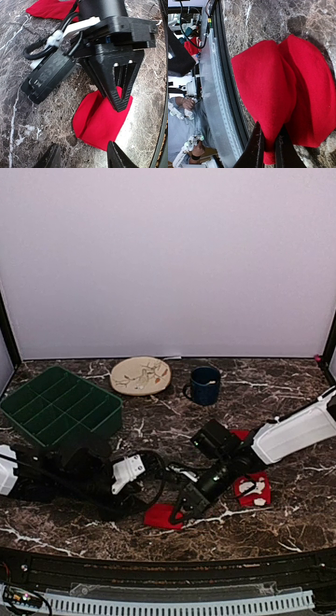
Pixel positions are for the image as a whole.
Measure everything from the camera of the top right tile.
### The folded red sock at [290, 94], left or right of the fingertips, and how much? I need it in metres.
right: 0.012 m

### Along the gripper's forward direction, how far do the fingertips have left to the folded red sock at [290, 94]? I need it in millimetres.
7 mm

